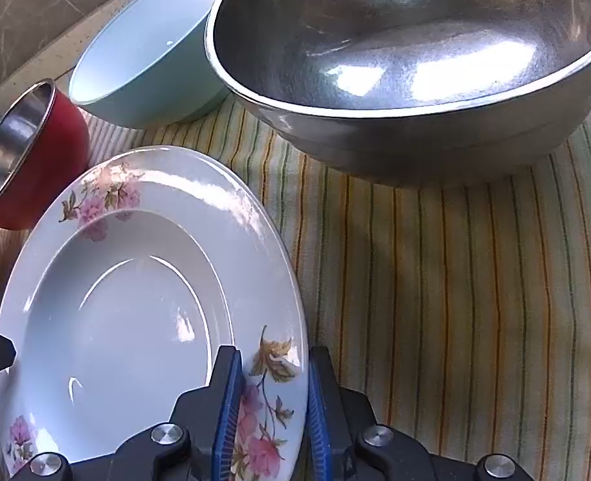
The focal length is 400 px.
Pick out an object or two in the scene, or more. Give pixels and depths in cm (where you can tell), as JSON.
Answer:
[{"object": "pale green bowl", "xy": [146, 58]}, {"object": "striped cloth", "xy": [560, 323], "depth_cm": 11.4}, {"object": "big steel bowl", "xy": [418, 19], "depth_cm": 14.6}]

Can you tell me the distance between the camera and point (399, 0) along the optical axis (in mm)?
147

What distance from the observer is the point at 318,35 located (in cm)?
15.3

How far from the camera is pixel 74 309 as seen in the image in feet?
0.643

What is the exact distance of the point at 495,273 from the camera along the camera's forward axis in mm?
129

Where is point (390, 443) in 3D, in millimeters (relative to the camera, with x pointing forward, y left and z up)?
(76, -21, -43)

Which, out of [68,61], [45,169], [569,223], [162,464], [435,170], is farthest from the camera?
[68,61]

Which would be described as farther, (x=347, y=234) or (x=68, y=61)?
(x=68, y=61)

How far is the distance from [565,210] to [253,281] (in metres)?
0.119

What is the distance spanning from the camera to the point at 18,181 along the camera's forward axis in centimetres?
19.4

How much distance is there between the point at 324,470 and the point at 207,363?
86 mm

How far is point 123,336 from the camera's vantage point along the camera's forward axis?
0.175 meters

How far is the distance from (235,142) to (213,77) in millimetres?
35

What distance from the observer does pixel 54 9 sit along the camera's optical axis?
34.5 cm

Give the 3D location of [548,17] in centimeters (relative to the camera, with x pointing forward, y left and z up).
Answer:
(10.7, -9.2, 8.0)

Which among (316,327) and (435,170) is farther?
(316,327)

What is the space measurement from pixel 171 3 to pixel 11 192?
153 millimetres

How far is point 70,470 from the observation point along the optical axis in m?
0.065
